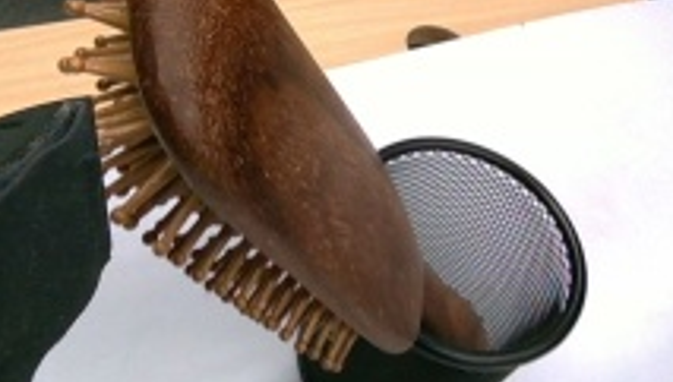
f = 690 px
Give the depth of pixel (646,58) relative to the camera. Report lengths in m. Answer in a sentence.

The distance from the camera to pixel (646,58) is 0.496m.

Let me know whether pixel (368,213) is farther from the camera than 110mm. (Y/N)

Y.

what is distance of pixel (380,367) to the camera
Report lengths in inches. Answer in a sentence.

Pixel (380,367) lies at roughly 9.4in from the camera.

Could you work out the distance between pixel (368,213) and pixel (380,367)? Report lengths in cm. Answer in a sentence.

Pixel (368,213) and pixel (380,367) are 9.2cm apart.

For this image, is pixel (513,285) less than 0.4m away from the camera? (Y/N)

Y.

